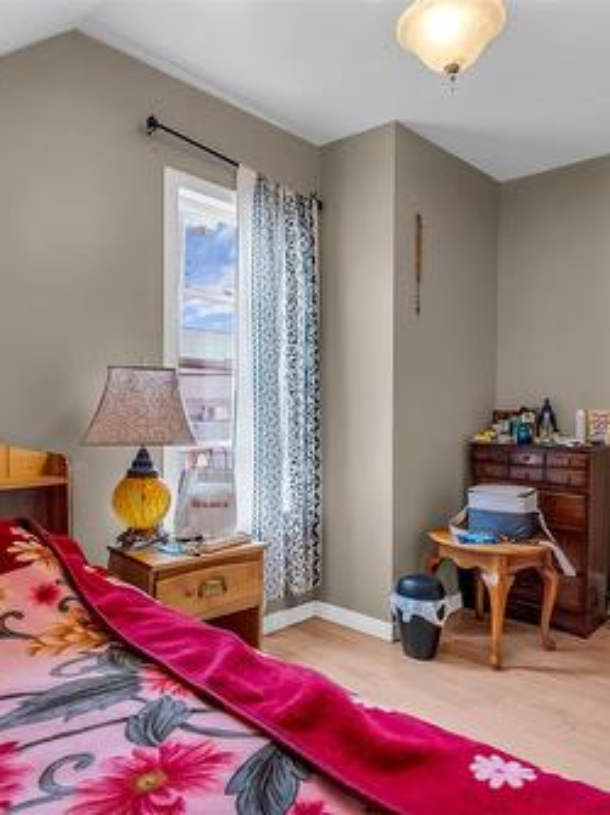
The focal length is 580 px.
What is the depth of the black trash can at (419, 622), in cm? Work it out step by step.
Edges: (419, 572), (419, 660)
Real span ≈ 39.9 cm
Span in the image = 660 − 572 = 88 px
Distance = focal length × real span / span in the image = 580 × 39.9 / 88 = 263.0 cm
